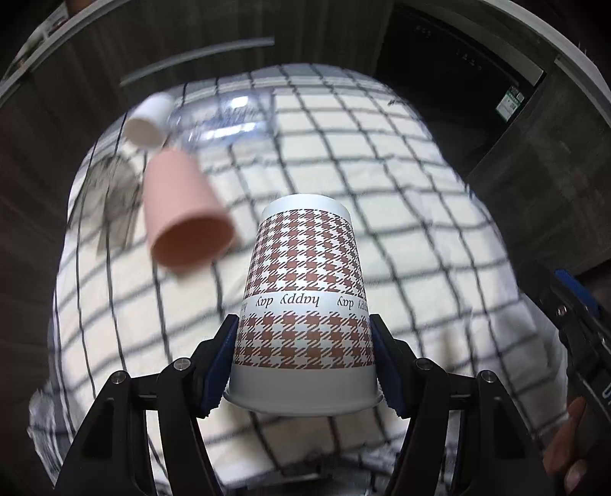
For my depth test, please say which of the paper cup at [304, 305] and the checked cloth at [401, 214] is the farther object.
The checked cloth.
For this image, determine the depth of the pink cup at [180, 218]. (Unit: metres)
0.140 metres.
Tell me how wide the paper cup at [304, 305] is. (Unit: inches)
2.1 inches.
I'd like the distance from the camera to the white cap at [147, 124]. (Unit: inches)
8.1 inches.
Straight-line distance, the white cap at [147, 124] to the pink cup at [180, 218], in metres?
0.187 metres.
